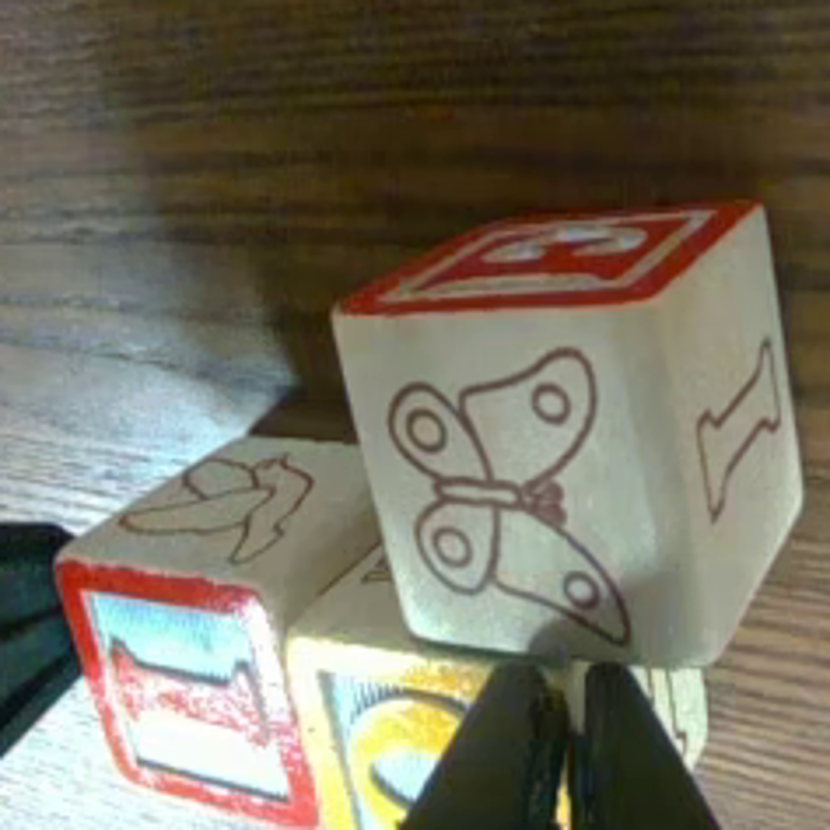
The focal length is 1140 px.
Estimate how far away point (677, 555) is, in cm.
8.7
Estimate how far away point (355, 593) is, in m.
0.110
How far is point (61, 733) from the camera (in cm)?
18.8
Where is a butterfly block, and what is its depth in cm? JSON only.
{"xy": [562, 355], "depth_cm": 8.5}
